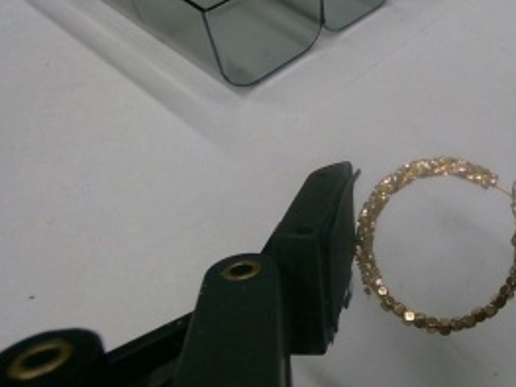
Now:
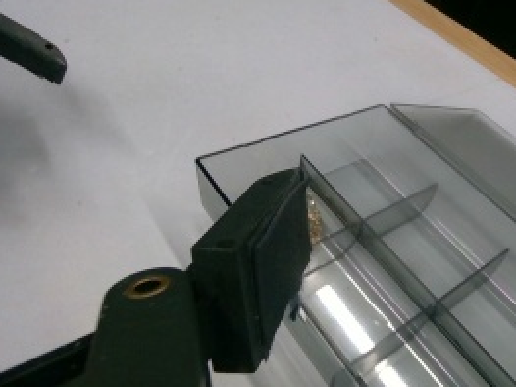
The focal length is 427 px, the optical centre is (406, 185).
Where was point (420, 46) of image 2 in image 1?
out of view
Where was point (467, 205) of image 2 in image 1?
out of view
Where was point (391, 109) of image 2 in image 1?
out of view
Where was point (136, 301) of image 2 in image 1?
on the gripper
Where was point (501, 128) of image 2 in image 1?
out of view
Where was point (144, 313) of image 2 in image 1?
on the gripper
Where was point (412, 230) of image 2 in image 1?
out of view
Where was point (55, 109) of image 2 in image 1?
out of view
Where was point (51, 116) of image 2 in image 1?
out of view
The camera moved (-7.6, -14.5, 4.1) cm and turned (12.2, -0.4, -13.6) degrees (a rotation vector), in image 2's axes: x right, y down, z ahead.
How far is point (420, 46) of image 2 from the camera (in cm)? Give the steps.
In image 1: out of view, so can't triangulate
Estimated depth ≈ 45.7 cm
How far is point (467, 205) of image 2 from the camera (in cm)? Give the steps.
In image 1: out of view, so can't triangulate
Estimated depth ≈ 25.0 cm
